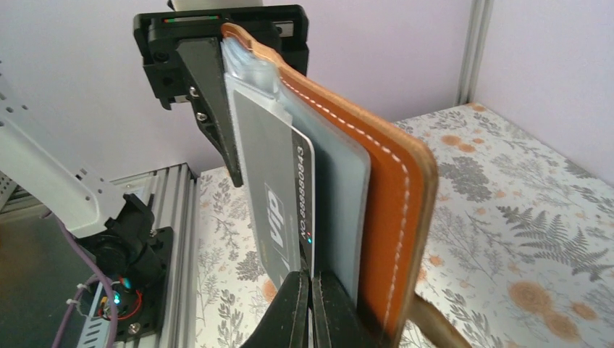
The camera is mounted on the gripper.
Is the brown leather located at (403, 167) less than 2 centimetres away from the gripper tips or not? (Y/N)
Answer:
N.
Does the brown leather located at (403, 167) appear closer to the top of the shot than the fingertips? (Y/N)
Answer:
Y.
